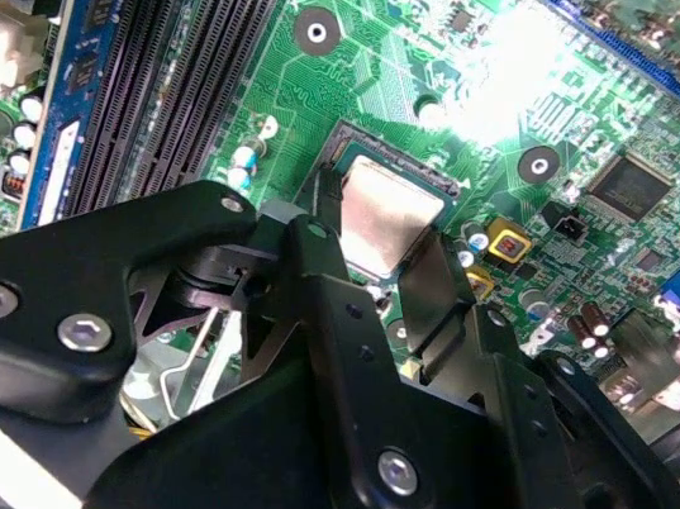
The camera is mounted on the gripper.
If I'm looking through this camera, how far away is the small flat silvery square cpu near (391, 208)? It's 0.153 m away.
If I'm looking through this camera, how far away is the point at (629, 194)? It's 0.155 m away.
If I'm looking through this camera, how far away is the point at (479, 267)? It's 0.167 m away.
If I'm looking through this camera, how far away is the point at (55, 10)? It's 0.117 m away.
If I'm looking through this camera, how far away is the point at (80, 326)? It's 0.065 m away.
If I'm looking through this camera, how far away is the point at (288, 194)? It's 0.158 m away.
